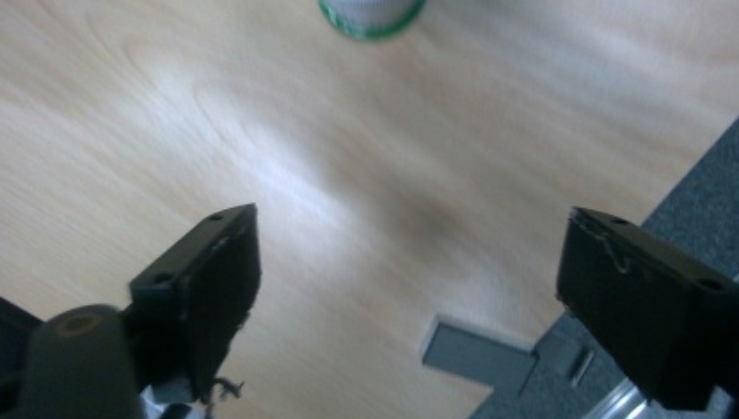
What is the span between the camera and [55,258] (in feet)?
0.538

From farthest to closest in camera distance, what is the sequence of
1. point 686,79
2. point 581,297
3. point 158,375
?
1. point 686,79
2. point 581,297
3. point 158,375

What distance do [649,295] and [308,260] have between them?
0.386 feet

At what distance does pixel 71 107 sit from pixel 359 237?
0.123 metres

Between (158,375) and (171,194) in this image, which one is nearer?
(158,375)

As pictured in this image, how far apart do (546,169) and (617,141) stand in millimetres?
28

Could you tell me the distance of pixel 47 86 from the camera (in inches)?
5.83

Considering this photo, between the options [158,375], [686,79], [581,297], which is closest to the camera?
[158,375]

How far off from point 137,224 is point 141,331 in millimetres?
113

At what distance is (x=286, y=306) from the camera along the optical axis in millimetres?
164

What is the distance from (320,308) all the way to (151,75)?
0.112 meters

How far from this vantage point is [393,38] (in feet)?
0.453

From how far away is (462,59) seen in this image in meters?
0.139

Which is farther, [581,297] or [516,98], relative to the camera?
[516,98]

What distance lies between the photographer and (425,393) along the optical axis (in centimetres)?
17.0

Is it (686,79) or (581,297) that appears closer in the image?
(581,297)

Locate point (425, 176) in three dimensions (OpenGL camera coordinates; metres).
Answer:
(0.022, 0.013, -0.149)

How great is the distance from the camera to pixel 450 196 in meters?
0.150

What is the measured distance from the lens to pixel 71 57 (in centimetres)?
14.5

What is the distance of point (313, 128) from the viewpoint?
0.147 metres

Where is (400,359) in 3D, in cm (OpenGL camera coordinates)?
(1.3, -6.5, -16.6)

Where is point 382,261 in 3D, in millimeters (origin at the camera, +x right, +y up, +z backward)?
(5, -21, -157)

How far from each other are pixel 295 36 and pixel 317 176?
5.2cm
